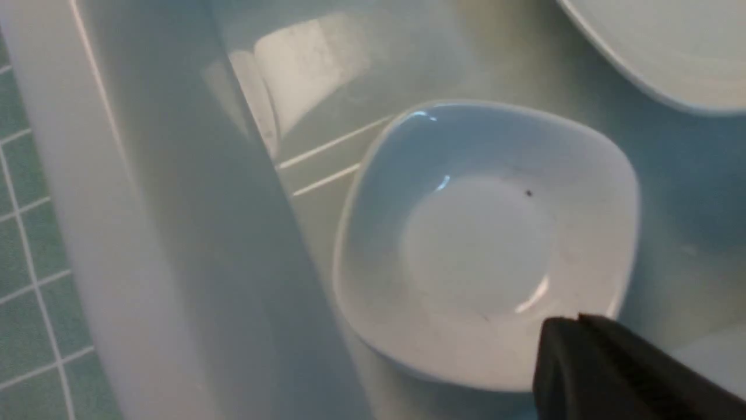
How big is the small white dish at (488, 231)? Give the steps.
Real size ~ 12.9 cm
Edge pixels: (342, 214), (628, 276)
Size in the image = sqrt((628 - 342)**2 + (276 - 214)**2) = 293 px
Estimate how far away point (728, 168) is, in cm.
27.7
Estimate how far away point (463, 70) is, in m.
0.305
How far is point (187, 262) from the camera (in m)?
0.169
